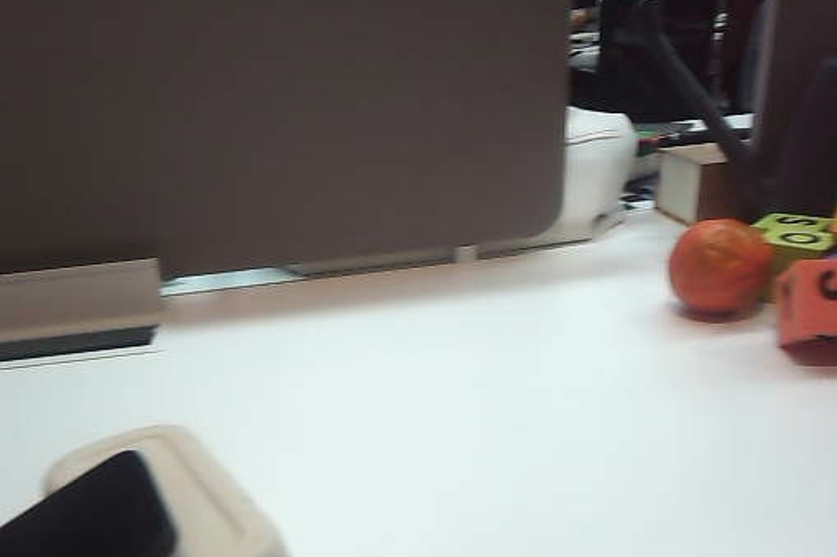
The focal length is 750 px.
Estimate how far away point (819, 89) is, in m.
0.662
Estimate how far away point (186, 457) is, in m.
0.394
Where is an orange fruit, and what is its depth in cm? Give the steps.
Pixel: (721, 258)
Edge pixels: (721, 219), (721, 313)
Size in the image = 313 − 219 = 94 px
Actual size ≈ 7.5 cm
Distance from the camera = focal length × actual size / size in the image = 750 × 7.5 / 94 = 59.8 cm
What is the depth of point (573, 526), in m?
0.390
